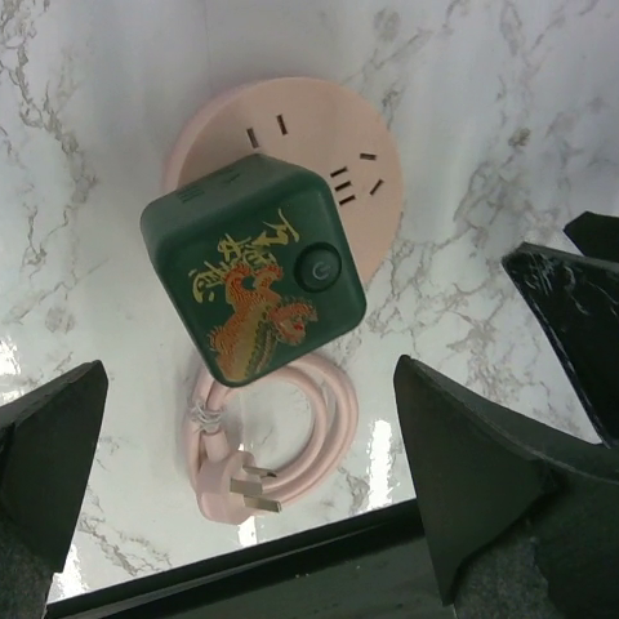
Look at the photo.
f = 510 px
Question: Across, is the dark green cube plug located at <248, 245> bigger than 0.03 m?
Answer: yes

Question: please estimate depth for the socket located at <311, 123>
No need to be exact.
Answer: Roughly 0.20 m.

